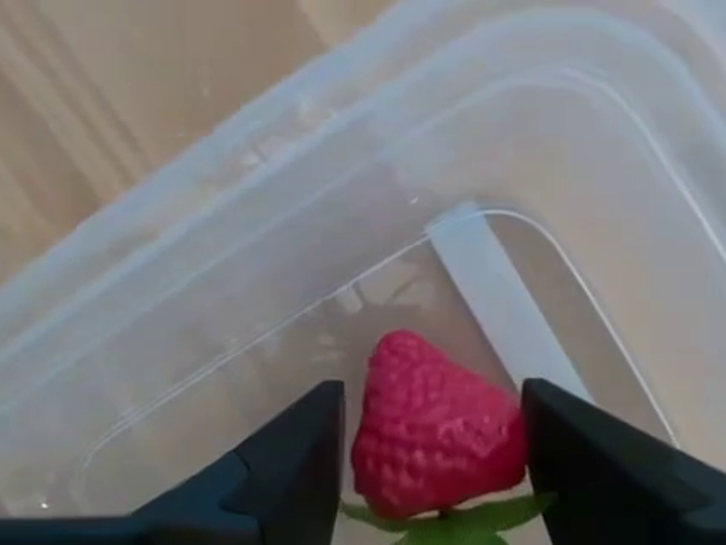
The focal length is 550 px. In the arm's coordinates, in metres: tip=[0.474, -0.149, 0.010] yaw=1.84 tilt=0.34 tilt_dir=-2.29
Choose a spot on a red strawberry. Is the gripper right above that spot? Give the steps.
Red strawberry: pixel (438, 453)
Where the gripper would land: (435, 405)
Offset right in the picture ≈ 0.003 m
Offset up in the picture ≈ -0.004 m
Picture right, in the arm's axes = (cos(yaw), sin(yaw)) = (cos(1.84), sin(1.84)) = (-0.266, 0.964)
Picture up, in the arm's axes = (-sin(yaw), cos(yaw)) = (-0.964, -0.266)
Move = offset right × picture right + offset up × picture up = 0.003 × (-0.266, 0.964) + (-0.004) × (-0.964, -0.266) = (0.003, 0.004) m
Target = tip + move = (0.474, -0.149) + (0.003, 0.004) = (0.477, -0.145) m
Distance to move = √(0.003² + 0.004²) = 0.005 m
Lined up (within 0.02 m)? 0.005 < 0.02, so yes
